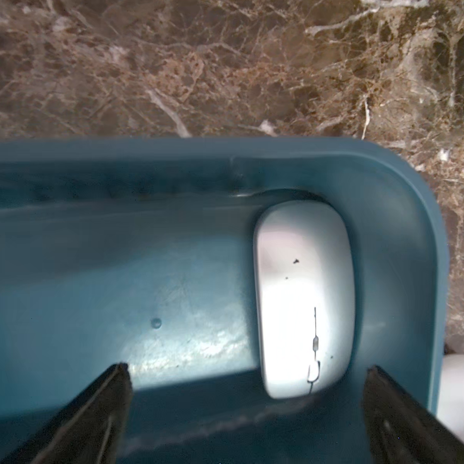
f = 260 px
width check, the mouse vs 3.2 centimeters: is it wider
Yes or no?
yes

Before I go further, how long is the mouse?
Maybe 9.7 centimeters.

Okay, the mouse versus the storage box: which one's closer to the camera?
That would be the storage box.

